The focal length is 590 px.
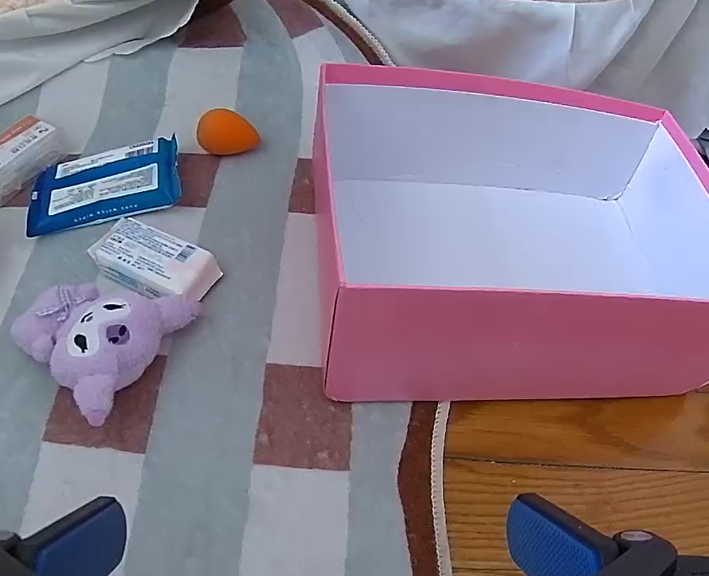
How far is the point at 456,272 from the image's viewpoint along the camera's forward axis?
0.424m

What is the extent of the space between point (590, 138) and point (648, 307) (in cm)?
20.8

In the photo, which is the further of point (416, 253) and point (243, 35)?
point (243, 35)

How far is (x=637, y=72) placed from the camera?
1.572ft

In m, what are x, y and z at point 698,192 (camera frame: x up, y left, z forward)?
(0.079, -0.258, 0.390)

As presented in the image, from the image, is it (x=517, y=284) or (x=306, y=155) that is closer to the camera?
(x=517, y=284)

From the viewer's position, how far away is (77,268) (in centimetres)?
39.9

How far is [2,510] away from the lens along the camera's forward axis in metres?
0.283

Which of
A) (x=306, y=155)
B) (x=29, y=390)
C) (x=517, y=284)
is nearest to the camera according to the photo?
(x=29, y=390)

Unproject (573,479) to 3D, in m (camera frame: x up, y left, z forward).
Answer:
(-0.114, -0.138, 0.336)

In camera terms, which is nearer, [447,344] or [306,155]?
[447,344]

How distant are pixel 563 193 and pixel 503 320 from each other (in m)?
0.251

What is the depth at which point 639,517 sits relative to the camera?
1.057ft

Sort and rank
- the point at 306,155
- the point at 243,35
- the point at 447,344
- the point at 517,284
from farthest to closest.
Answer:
1. the point at 243,35
2. the point at 306,155
3. the point at 517,284
4. the point at 447,344

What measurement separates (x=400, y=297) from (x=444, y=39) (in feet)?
0.925

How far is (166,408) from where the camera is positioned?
1.103 feet

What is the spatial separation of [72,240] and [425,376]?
28.1cm

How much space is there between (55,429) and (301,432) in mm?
151

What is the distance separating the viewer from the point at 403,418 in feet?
1.141

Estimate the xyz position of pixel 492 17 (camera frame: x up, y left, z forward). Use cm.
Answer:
(21.4, -10.9, 42.4)

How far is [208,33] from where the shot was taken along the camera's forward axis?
21.41 inches

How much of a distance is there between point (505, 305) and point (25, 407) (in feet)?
0.950

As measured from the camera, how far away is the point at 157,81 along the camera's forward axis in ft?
1.713
